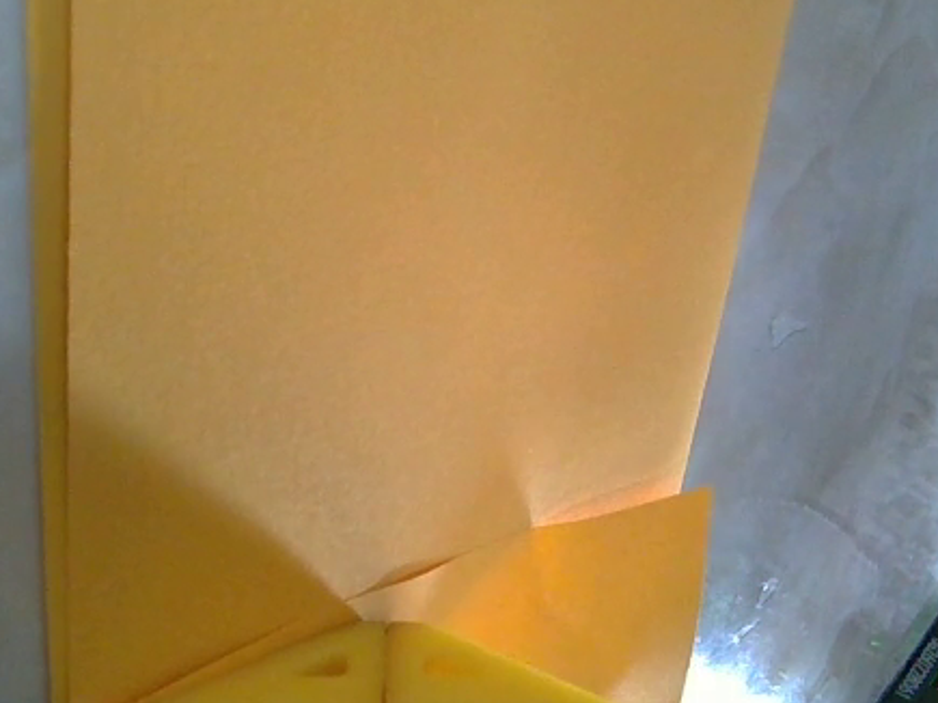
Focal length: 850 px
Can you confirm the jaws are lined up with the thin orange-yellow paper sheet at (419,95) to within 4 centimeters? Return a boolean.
false
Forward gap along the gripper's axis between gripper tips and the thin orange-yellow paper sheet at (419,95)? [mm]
7 millimeters
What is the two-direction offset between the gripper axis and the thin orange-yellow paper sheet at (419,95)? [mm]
right by 3 millimeters; up by 60 millimeters
